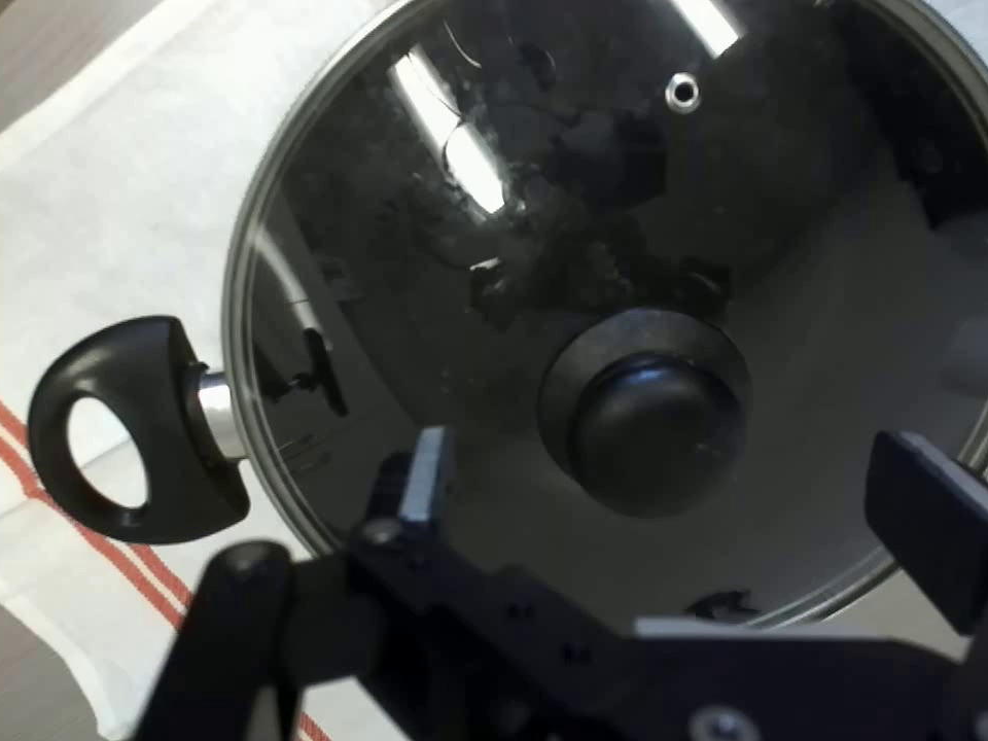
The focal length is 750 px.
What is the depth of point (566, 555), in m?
0.244
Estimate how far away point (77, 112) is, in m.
0.308
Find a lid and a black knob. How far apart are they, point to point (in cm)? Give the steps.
Lid: at (640, 238), depth ≈ 20.1 cm
Black knob: at (659, 415), depth ≈ 19.3 cm
Difference in the image plane ≈ 4.7 cm
Depth difference = 20.1 - 19.3 = 0.8 cm
Straight-line distance = √(difference in the image plane² + depth difference²) = √(4.7² + 0.8²) = 4.8 cm
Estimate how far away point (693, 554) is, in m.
0.245
